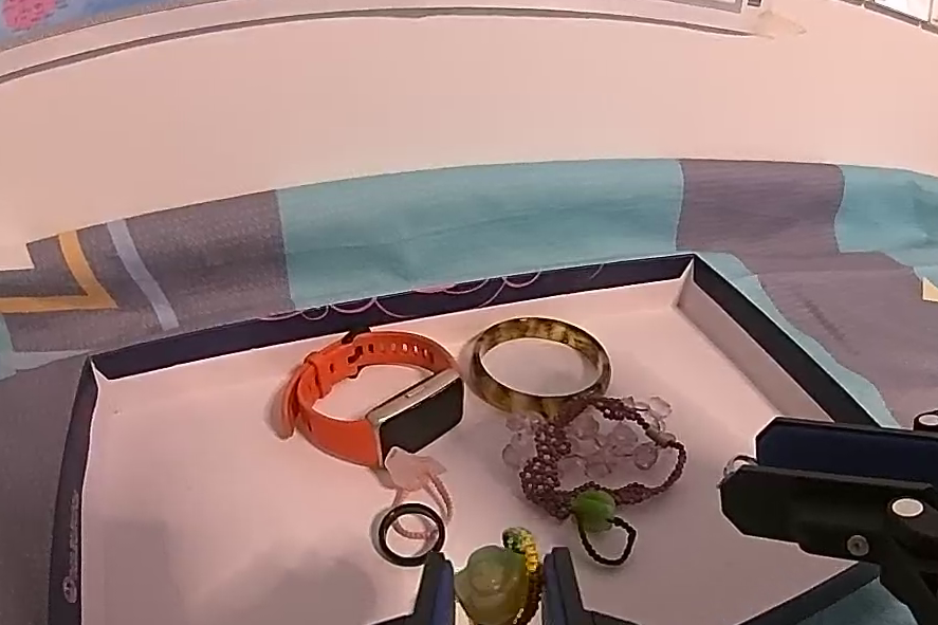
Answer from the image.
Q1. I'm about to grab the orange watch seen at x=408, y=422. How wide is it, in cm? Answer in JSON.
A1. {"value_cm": 6.9}

